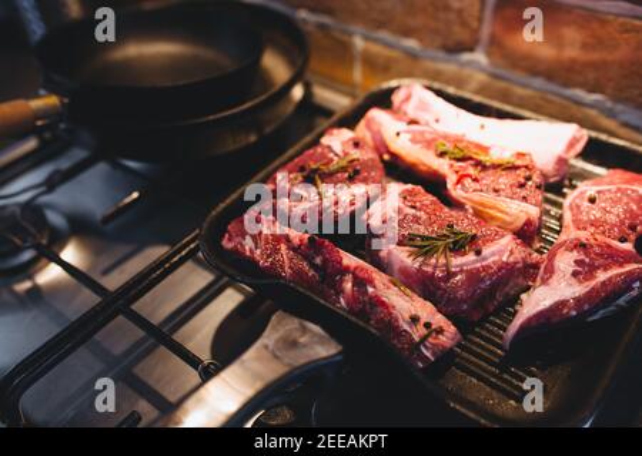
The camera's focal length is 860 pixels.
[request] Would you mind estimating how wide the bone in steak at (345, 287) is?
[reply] 3.3cm
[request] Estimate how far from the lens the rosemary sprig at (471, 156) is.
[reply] 63.0cm
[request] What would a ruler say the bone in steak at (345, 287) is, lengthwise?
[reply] 16.5cm
